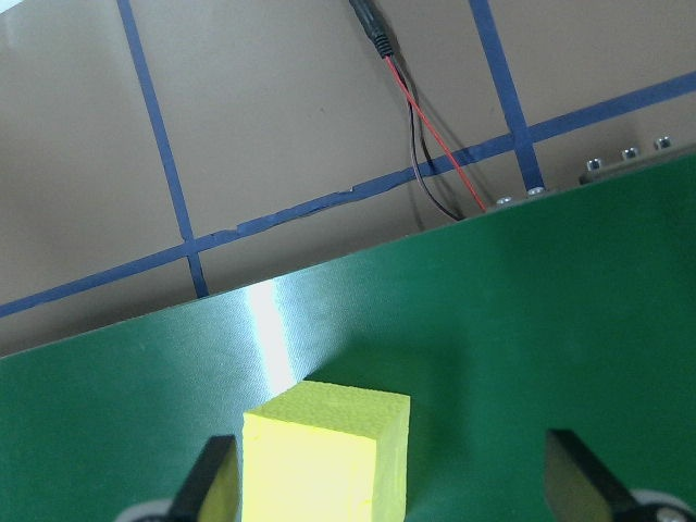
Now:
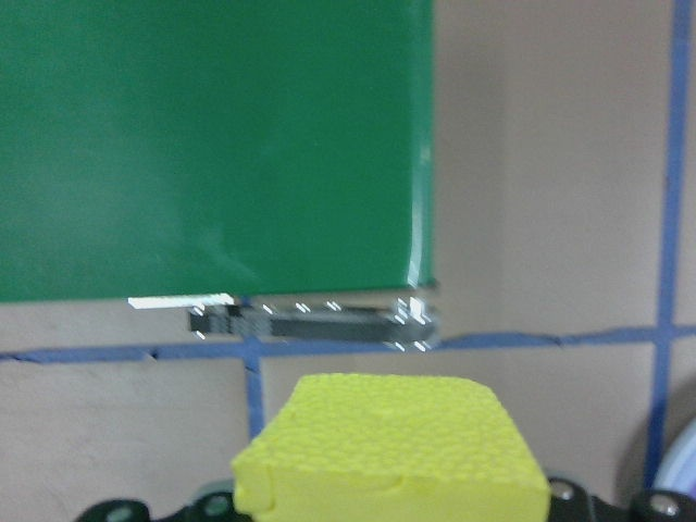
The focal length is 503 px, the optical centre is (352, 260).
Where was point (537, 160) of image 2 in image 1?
out of view
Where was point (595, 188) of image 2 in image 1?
out of view
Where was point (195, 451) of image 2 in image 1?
out of view
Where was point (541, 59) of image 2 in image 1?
out of view
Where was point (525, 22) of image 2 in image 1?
out of view
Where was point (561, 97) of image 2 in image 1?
out of view
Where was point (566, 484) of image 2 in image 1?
on the gripper
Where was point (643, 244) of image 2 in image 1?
out of view
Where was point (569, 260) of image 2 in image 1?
out of view
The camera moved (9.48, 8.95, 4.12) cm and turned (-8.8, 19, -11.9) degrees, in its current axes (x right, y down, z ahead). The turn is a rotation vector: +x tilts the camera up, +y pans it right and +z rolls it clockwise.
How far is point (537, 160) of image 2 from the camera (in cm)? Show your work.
Match in image 1: out of view, so can't triangulate
Estimated depth ≈ 27.7 cm
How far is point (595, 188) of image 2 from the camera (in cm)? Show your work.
Match in image 1: out of view, so can't triangulate
Estimated depth ≈ 28.0 cm
